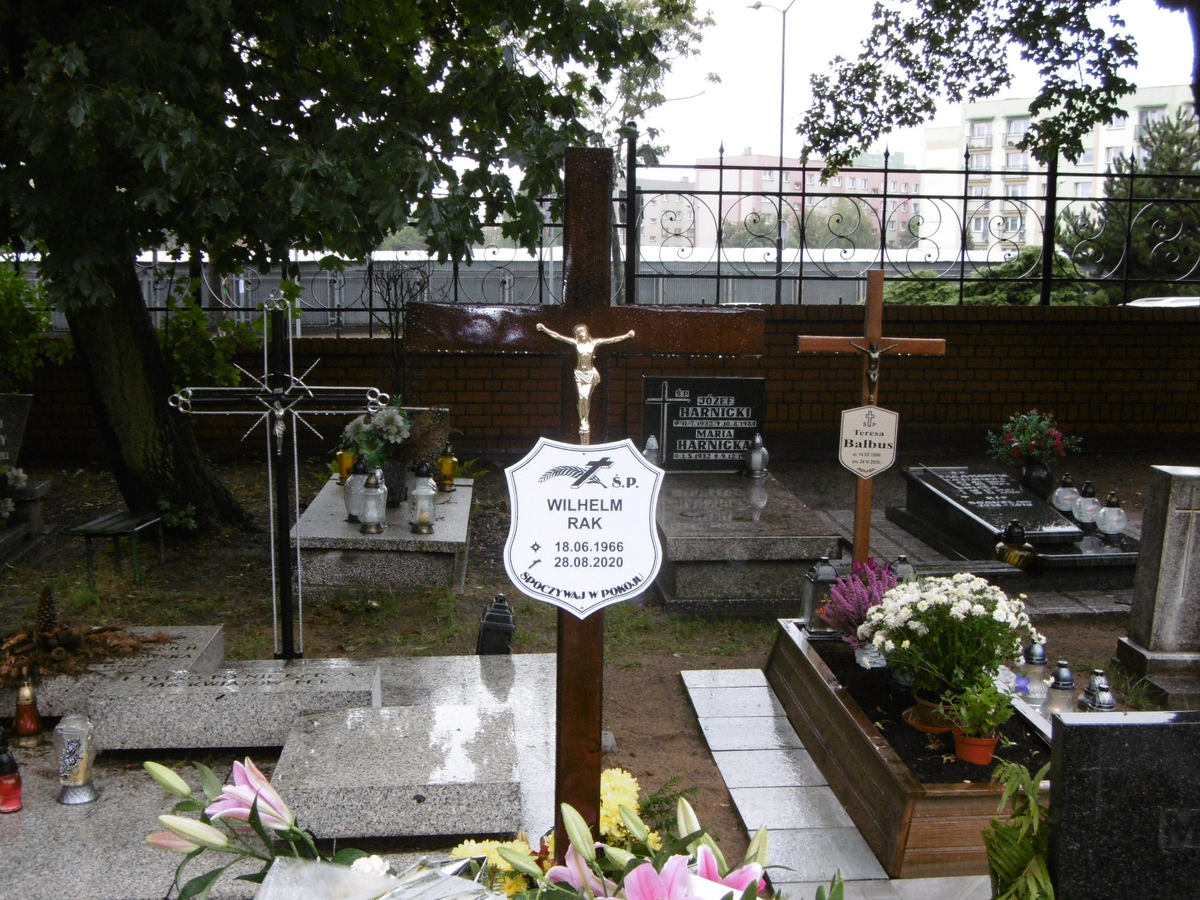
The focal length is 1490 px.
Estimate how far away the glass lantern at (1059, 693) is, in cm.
492.7
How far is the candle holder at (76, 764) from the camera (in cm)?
383.2
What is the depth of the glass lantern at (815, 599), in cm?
504.2
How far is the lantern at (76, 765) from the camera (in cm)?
383.2
